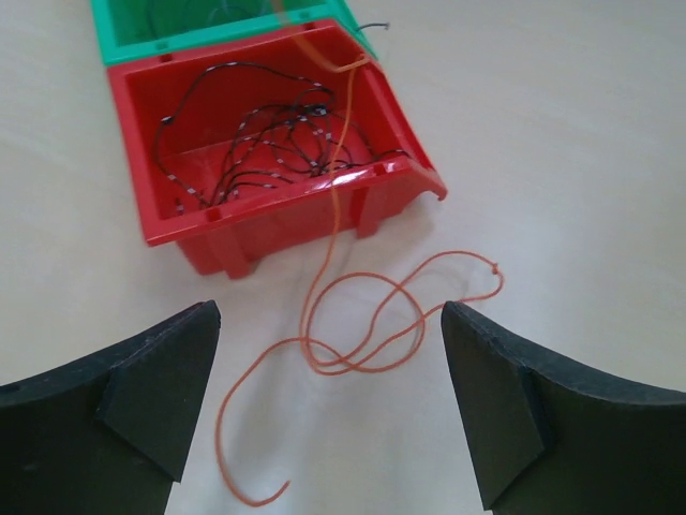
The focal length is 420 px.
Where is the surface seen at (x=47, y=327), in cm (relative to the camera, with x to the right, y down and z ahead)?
(-18.7, 4.0, 26.0)

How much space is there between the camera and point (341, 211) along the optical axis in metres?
0.26

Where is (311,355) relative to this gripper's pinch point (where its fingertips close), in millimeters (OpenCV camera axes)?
(-16, 41, 113)

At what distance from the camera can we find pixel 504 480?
0.10m

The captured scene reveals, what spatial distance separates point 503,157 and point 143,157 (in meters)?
0.26

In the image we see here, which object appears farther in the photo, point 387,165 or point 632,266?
point 632,266

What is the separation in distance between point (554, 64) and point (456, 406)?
309 mm

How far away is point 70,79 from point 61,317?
19.8 centimetres

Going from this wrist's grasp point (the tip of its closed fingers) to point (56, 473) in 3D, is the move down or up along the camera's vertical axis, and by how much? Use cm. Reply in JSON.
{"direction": "down", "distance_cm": 1.8}

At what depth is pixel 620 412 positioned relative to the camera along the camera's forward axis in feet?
0.18

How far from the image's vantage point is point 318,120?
1.061ft

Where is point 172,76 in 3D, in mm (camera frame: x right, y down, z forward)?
(-102, -110, 245)

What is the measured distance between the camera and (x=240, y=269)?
0.881 feet

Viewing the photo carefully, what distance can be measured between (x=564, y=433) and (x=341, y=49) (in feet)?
0.90

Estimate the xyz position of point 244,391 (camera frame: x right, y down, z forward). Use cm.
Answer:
(-6.1, 7.7, 25.3)

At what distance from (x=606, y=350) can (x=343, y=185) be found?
0.675ft

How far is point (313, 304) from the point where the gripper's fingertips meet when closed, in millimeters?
127

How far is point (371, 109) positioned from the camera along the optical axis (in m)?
0.30

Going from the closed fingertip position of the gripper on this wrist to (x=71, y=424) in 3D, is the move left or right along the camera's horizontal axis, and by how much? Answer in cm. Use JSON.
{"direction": "left", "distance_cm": 4.1}

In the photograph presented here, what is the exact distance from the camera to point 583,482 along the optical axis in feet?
0.22

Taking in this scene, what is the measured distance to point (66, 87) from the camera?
1.082 feet

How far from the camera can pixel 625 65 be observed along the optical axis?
0.37 metres

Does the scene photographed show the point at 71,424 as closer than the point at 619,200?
Yes

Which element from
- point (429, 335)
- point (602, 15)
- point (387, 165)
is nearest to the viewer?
point (387, 165)

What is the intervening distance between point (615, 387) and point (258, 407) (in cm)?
21.3

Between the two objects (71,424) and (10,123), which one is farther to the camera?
(10,123)

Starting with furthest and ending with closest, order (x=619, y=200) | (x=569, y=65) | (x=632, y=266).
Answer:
1. (x=569, y=65)
2. (x=619, y=200)
3. (x=632, y=266)
